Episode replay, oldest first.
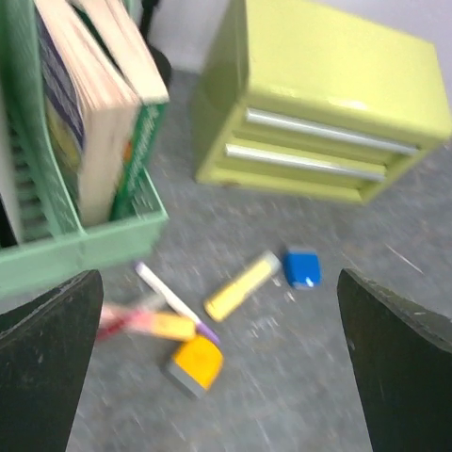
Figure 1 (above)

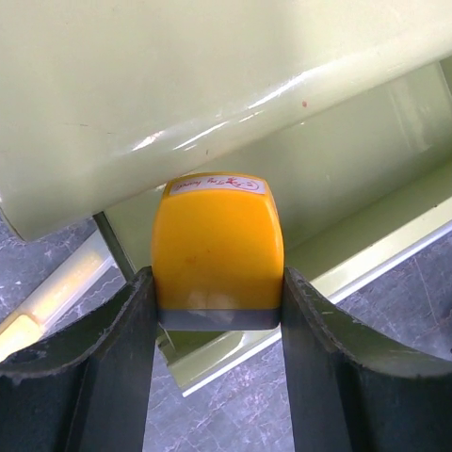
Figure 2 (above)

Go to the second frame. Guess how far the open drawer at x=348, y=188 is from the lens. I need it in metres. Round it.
0.25 m.
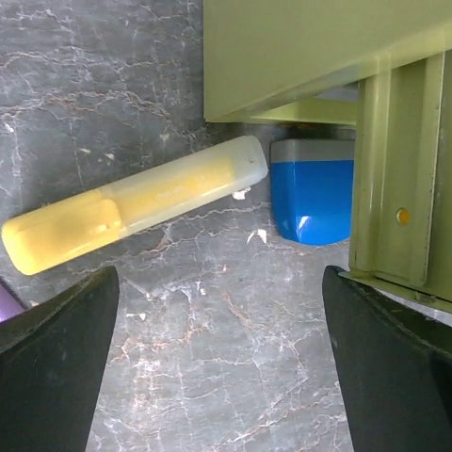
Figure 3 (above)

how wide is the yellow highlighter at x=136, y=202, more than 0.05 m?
No.
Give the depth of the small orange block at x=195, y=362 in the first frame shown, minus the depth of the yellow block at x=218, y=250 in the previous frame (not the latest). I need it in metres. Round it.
0.28 m.
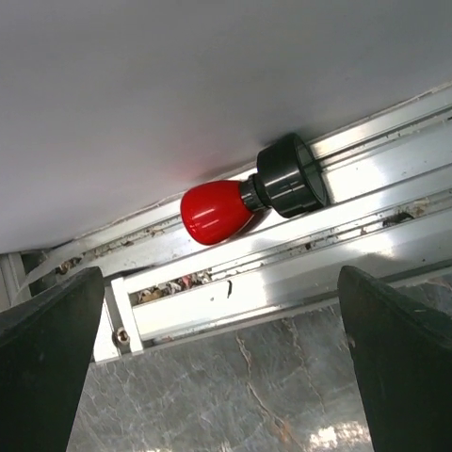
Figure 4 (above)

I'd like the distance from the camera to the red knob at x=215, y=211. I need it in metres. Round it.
0.22 m.
